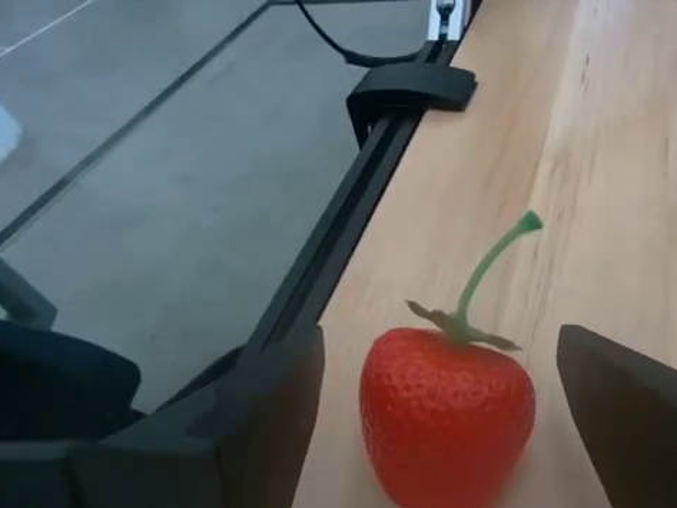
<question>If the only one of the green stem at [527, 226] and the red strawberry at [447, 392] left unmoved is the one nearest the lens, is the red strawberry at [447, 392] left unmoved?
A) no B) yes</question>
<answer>B) yes</answer>
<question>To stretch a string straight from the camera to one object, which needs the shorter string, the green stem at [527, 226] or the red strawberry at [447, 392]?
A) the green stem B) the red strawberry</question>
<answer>B) the red strawberry</answer>
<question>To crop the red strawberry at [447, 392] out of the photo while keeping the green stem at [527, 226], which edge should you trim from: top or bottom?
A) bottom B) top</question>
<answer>A) bottom</answer>
